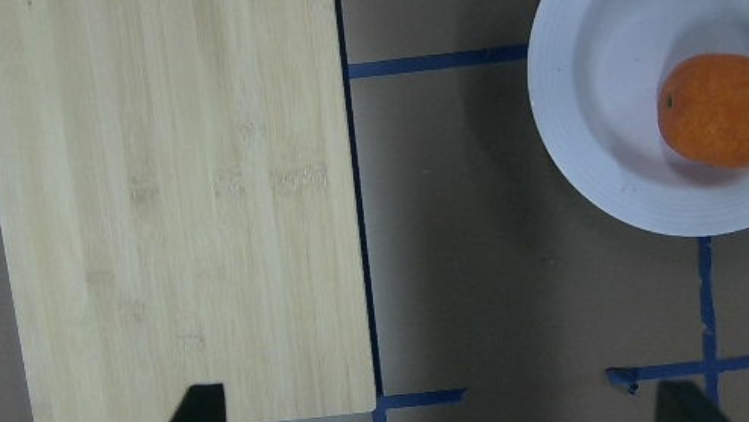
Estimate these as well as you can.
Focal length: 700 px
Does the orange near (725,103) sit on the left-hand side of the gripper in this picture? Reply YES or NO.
NO.
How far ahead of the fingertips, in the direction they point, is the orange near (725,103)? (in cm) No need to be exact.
26 centimeters from the fingertips.
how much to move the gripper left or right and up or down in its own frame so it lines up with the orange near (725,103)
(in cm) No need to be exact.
It's 19 centimeters to the right and 5 centimeters up.
